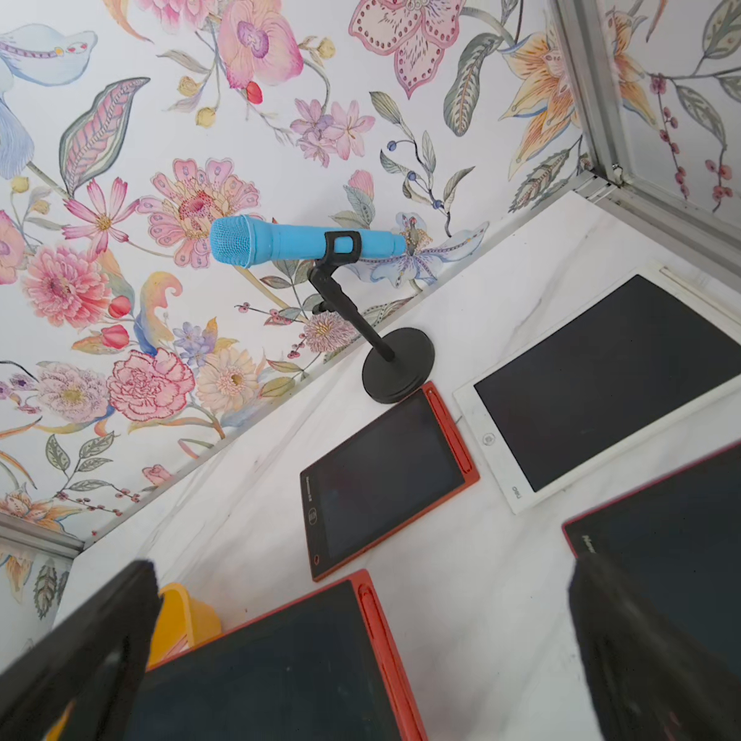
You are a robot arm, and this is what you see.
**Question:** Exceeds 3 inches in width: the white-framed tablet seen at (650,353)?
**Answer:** Yes.

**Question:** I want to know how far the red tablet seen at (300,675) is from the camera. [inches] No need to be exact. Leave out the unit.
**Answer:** 12

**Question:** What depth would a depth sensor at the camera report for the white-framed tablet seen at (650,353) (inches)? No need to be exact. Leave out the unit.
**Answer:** 15

